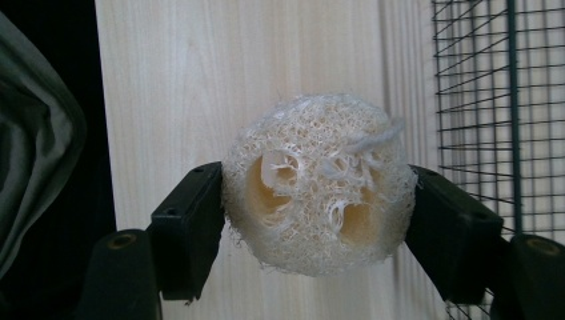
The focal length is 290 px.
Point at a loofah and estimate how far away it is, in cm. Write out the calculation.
Pixel: (320, 179)
Endpoints: (226, 209), (405, 162)
Size in pixels = √((405 - 226)² + (209 - 162)²) = 185 px
True size ≈ 5.2 cm
Depth = focal length · true size / size in pixels = 290 · 5.2 / 185 = 8.2 cm
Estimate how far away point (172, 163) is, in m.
0.217
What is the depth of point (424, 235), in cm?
7.7
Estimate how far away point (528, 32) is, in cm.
20.5
